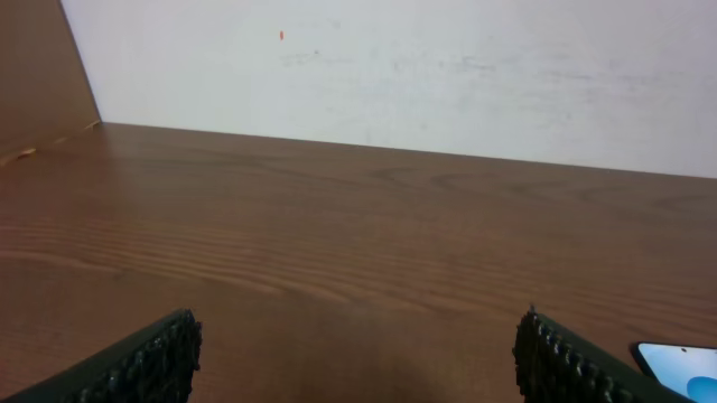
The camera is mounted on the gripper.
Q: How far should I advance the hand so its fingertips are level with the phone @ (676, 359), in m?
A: Looks like 0.123 meters.
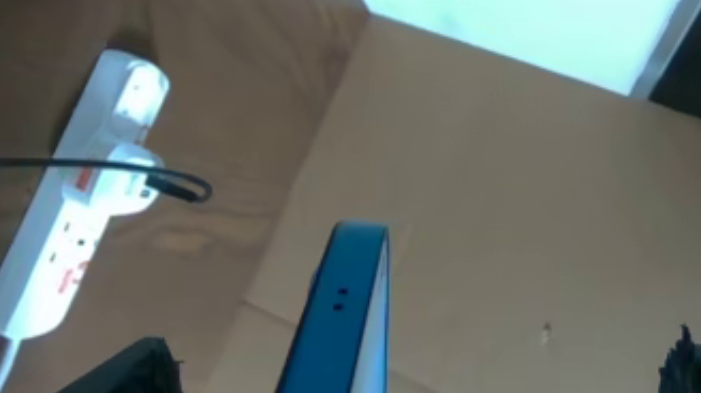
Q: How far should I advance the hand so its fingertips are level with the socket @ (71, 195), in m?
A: Looks like 0.315 meters.
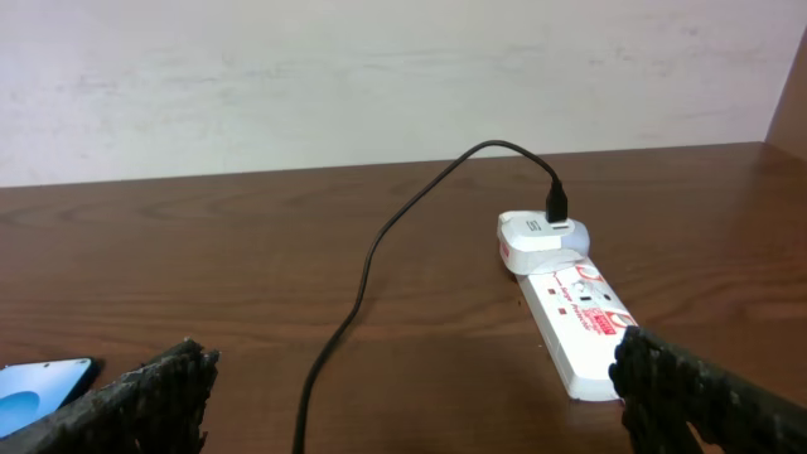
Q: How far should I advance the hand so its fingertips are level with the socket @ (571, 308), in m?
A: Looks like 0.181 meters.
